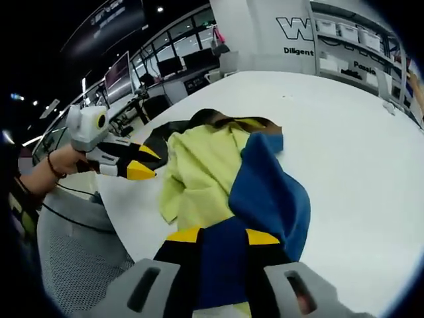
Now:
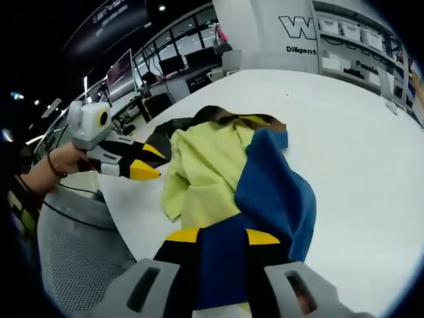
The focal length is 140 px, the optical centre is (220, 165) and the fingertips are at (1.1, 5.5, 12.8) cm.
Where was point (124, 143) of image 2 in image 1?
[122, 144]
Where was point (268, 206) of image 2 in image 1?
[262, 209]
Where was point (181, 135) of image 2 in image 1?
[178, 138]
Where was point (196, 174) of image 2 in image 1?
[191, 178]
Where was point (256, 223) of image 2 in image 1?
[250, 226]
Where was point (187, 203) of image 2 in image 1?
[183, 206]
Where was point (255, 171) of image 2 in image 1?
[249, 175]
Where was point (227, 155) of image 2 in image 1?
[222, 158]
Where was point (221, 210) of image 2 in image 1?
[215, 213]
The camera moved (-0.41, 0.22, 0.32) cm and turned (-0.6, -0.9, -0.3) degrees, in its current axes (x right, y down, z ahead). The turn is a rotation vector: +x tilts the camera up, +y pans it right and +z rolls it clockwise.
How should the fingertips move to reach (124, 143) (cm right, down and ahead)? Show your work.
Same point in image 1: (122, 144)
Lens distortion: too large to triangulate
Depth ≈ 21.2 cm
Right of the camera ≈ -17.5 cm
Down from the camera ≈ -4.1 cm
From the fingertips = (right, down, depth) − fingertips = (-17.5, -4.1, 21.2) − (1.1, 5.5, 12.8) = (-18.6, -9.6, 8.4) cm
Between the fingers? no
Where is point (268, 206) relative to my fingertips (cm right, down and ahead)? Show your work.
Same point in image 1: (262, 209)
Lens distortion: small
Without the rotation = (262, 209) rotated by (0.6, 0.9, 0.3) degrees = (264, 208)
Shift in x = 264 − 268 = -4 px, too small to triangulate
Depth ≈ 14.2 cm
Right of the camera ≈ 5.3 cm
Down from the camera ≈ 4.4 cm
From the fingertips = (right, down, depth) − fingertips = (5.3, 4.4, 14.2) − (1.1, 5.5, 12.8) = (4.2, -1.1, 1.4) cm
Between the fingers? maybe
